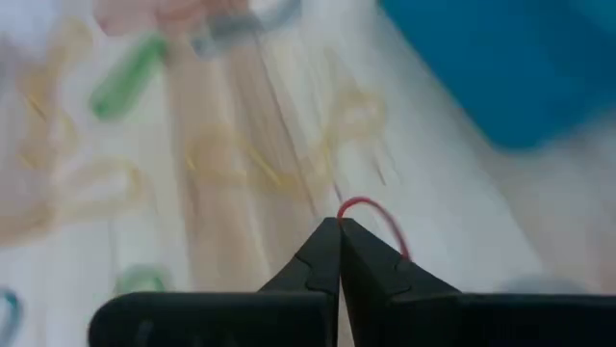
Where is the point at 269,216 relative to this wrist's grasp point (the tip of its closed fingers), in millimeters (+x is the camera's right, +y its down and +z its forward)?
(-35, 6, 80)

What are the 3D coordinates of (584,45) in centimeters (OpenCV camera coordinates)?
(18.2, -8.6, 20.3)

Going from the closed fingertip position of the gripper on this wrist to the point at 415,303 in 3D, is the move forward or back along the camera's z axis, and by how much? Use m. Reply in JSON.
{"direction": "back", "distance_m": 0.061}

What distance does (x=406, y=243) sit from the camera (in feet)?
0.563

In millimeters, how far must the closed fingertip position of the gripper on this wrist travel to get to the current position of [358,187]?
83

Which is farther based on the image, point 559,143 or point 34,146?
point 34,146

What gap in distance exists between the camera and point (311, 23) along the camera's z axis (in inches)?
9.87

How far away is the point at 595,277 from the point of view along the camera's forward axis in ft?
0.500

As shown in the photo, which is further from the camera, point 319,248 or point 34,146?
point 34,146

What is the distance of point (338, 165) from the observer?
0.197m

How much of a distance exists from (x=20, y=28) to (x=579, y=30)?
47.7 cm

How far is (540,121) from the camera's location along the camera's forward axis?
0.615 ft

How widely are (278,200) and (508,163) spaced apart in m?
0.138

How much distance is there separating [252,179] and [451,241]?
0.123 meters

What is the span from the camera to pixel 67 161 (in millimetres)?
228

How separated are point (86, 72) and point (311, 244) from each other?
28.6 centimetres

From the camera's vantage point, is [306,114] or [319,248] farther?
[306,114]

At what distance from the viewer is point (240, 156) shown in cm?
20.9

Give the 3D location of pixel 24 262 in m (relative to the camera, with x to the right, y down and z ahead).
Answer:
(-0.184, 0.056, 0.200)

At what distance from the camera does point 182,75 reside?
9.73 inches

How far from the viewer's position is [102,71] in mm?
262

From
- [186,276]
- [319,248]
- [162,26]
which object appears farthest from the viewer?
[162,26]

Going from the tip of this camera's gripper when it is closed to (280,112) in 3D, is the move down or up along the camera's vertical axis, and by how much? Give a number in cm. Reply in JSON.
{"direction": "up", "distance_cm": 6.3}

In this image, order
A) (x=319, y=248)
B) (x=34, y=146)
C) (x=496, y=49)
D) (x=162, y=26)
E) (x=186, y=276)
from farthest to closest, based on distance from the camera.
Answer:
1. (x=162, y=26)
2. (x=34, y=146)
3. (x=496, y=49)
4. (x=186, y=276)
5. (x=319, y=248)

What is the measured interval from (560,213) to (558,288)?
40mm

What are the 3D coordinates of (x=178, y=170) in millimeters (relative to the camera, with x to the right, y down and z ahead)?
(-89, -4, 212)
